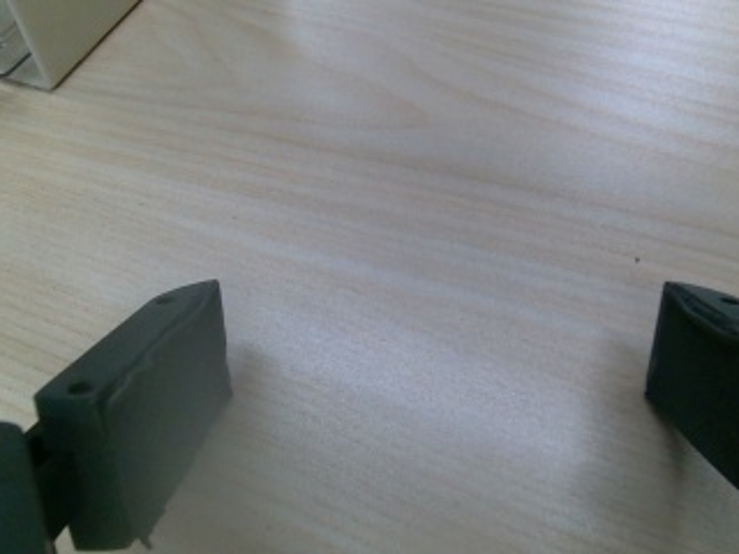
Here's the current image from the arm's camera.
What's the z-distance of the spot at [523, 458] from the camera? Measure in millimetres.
104mm
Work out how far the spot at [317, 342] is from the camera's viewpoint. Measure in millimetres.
120mm
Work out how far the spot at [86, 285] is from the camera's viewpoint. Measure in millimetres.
131mm
